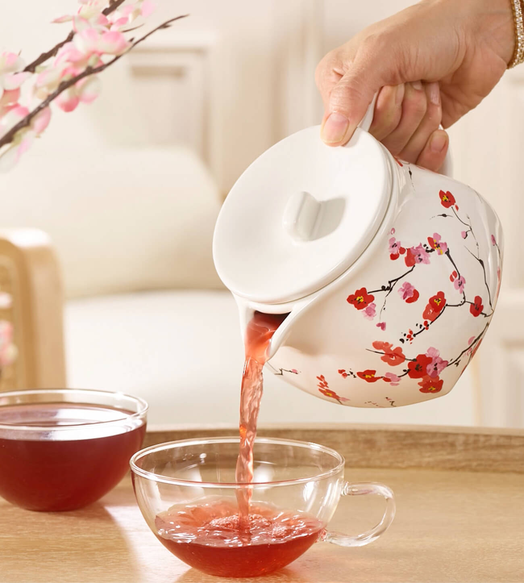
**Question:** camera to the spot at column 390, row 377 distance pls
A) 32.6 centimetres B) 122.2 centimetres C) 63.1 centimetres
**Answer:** C) 63.1 centimetres

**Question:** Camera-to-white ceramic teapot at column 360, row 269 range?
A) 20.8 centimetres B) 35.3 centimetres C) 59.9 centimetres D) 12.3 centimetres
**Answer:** C) 59.9 centimetres

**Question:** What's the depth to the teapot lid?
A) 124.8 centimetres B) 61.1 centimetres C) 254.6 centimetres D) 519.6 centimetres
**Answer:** B) 61.1 centimetres

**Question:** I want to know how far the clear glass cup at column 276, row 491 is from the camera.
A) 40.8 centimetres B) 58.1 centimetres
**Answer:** B) 58.1 centimetres

